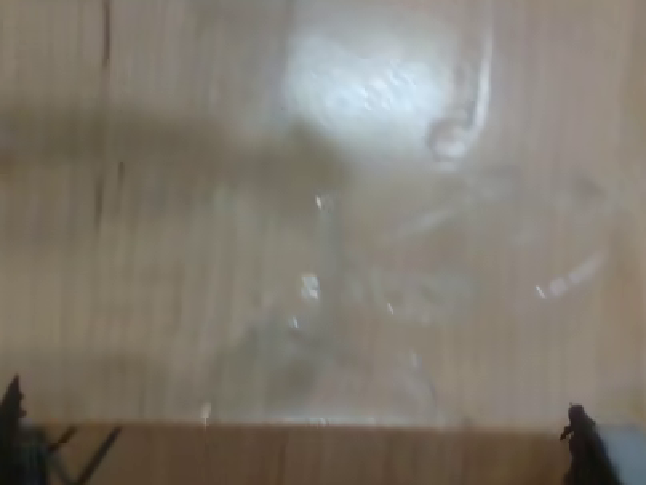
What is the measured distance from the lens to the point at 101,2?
23.4cm

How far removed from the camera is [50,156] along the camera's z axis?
239mm

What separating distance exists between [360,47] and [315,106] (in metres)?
0.019

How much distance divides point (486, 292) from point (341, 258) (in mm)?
41

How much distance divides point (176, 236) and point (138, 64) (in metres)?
0.044

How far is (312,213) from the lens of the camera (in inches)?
9.94

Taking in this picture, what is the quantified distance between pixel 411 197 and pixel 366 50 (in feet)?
0.132

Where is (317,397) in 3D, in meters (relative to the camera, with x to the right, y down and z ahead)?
(-0.002, 0.041, 0.260)

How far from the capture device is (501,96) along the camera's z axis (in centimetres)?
25.6

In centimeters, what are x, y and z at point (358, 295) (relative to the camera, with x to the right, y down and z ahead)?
(0.9, 1.4, 25.8)

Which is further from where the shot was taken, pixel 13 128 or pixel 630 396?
pixel 630 396

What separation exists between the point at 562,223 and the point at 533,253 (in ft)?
0.037

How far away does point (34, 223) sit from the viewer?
9.48 inches

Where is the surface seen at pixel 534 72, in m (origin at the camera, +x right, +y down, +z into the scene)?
(0.056, -0.045, 0.256)

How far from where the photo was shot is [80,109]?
0.781 ft

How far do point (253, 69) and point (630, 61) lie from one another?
100 mm

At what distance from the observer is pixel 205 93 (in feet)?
0.795

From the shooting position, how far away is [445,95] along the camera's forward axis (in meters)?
0.253

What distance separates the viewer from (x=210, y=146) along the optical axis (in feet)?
0.804
